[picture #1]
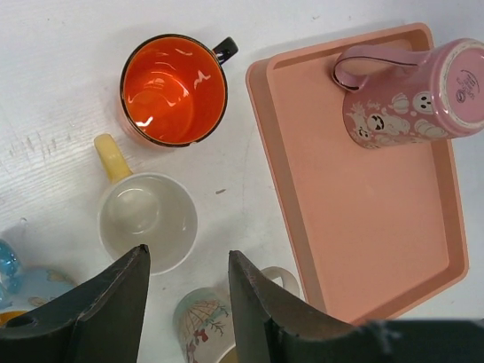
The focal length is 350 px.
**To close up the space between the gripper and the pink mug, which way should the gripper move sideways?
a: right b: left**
a

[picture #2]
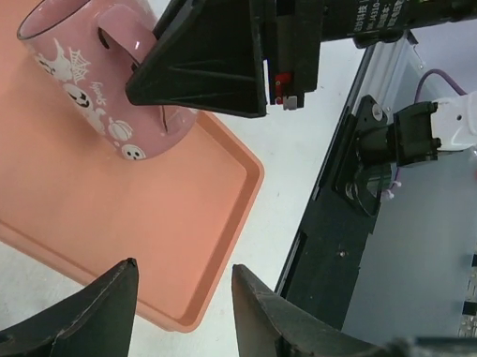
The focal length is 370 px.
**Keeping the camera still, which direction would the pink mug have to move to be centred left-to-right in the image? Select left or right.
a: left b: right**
b

